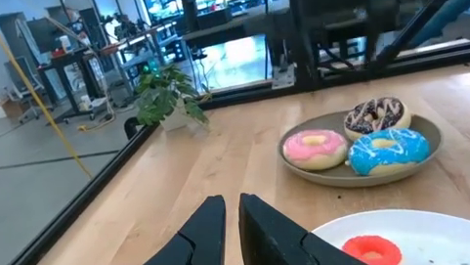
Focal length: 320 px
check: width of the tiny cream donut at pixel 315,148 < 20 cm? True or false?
true
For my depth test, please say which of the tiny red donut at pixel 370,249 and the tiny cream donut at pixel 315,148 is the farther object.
the tiny cream donut
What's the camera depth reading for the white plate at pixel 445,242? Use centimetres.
approximately 26.5 cm
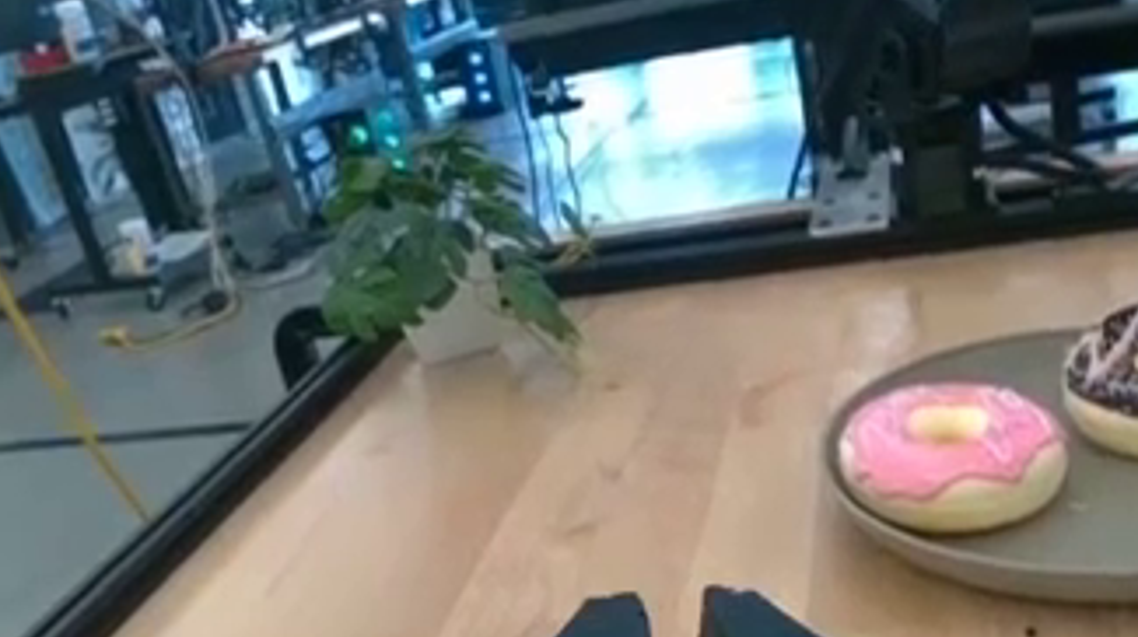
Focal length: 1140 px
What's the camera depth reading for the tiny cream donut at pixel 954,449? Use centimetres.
approximately 42.2 cm
